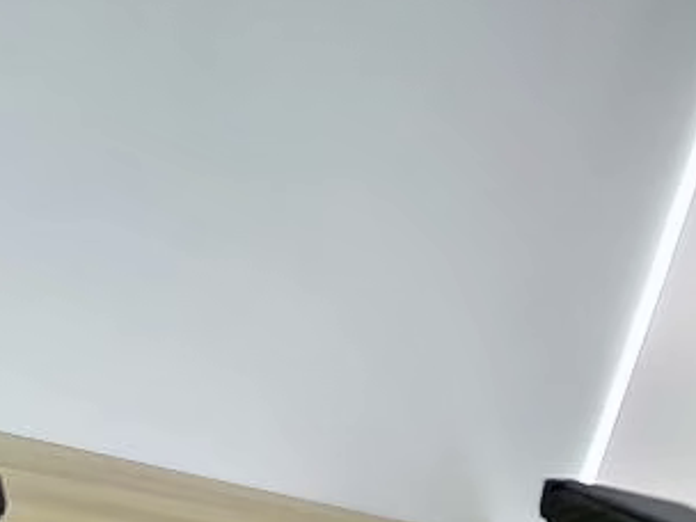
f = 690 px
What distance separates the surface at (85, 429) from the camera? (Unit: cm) 68.1
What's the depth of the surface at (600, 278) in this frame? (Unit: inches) 39.0
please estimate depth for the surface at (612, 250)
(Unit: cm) 99.5
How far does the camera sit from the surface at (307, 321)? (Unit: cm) 78.8
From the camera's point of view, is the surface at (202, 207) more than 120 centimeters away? no
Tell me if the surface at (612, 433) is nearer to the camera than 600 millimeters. no
